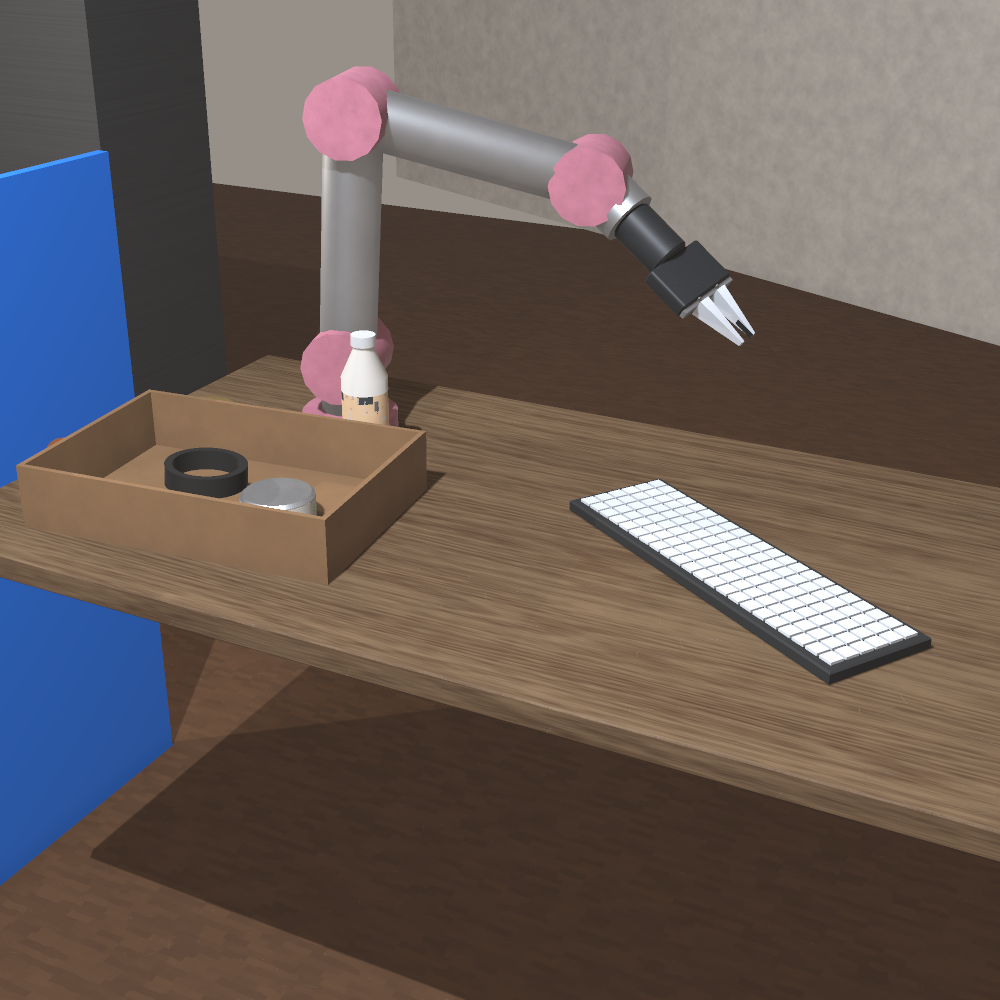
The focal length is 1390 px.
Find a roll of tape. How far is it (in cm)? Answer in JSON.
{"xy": [206, 461], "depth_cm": 162.1}
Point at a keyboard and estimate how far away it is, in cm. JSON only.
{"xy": [752, 581], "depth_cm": 142.6}
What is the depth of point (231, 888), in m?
2.217
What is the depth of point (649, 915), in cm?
216.9
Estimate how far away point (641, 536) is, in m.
1.519
